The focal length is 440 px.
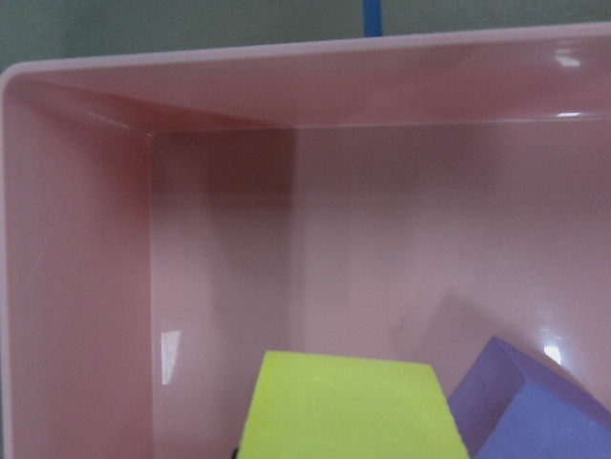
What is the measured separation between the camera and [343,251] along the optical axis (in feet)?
0.83

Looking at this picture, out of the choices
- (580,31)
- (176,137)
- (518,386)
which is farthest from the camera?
(176,137)

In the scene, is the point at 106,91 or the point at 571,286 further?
the point at 571,286

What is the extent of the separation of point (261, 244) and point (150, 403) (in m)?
0.13

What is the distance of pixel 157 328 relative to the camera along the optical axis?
28.0cm

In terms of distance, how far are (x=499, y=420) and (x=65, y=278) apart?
20.6 centimetres

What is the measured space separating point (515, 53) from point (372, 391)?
12.0 cm

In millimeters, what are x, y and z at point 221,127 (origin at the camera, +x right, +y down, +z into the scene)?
(-49, -59, 259)

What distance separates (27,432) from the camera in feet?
0.63

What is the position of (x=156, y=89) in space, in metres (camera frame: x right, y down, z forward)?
(-0.066, -0.061, 0.193)

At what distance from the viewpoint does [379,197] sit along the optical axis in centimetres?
24.7

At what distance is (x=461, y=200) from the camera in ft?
0.78

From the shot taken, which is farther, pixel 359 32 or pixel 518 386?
pixel 359 32

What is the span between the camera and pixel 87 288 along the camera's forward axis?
8.93 inches

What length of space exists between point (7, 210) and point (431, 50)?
0.582 feet

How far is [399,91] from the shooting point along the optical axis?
0.625 ft

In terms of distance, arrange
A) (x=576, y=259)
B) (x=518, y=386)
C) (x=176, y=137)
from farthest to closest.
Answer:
(x=176, y=137), (x=576, y=259), (x=518, y=386)

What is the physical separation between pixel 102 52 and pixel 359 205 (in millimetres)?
189

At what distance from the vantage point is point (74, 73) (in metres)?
0.17

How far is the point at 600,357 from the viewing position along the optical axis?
22.8 centimetres

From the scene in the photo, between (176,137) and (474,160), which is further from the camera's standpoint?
(176,137)

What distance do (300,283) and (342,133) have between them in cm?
9.0

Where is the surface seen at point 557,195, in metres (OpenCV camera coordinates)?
(0.131, -0.017, 0.229)
